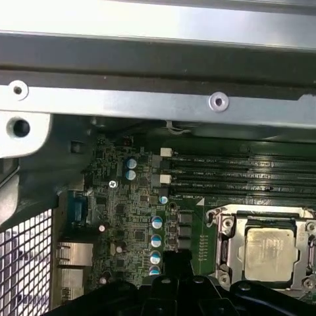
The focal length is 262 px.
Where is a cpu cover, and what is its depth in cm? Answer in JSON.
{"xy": [231, 253], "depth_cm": 21.0}
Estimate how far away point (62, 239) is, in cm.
19.0
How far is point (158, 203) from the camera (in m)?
0.214
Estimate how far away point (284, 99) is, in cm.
6.5
